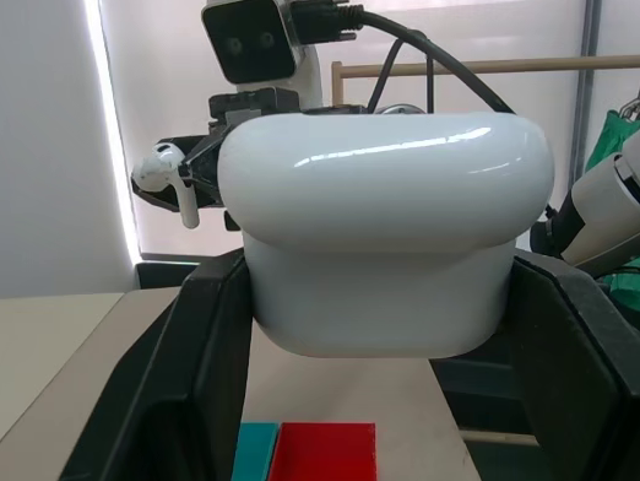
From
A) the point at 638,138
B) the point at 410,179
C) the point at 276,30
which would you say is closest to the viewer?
the point at 410,179

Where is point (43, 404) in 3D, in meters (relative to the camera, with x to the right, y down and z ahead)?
(-0.251, 0.149, 0.441)

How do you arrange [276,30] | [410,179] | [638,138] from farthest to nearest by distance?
[638,138], [276,30], [410,179]

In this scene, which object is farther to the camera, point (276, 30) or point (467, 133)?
point (276, 30)

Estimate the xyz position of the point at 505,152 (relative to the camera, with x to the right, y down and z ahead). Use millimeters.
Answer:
(28, -13, 73)

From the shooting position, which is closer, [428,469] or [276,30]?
[276,30]

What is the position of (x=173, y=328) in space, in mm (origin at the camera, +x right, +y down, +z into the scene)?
(-21, 13, 70)

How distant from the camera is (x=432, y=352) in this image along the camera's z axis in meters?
0.09

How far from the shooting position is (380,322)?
9.1cm

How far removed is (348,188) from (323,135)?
1.1 cm

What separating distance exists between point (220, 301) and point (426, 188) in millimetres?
37

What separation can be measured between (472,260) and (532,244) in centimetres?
33.5

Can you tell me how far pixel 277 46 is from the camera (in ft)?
0.72

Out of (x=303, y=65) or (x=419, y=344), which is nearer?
(x=419, y=344)

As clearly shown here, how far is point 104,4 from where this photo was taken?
3.608 ft

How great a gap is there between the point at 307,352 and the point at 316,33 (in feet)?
0.58

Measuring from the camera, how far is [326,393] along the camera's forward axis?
41.7 centimetres

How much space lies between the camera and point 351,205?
7.4cm

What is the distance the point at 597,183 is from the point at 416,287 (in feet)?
0.96

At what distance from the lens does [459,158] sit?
7.3 centimetres

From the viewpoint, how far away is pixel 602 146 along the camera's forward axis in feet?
3.16

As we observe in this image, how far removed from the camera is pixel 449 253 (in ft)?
0.27
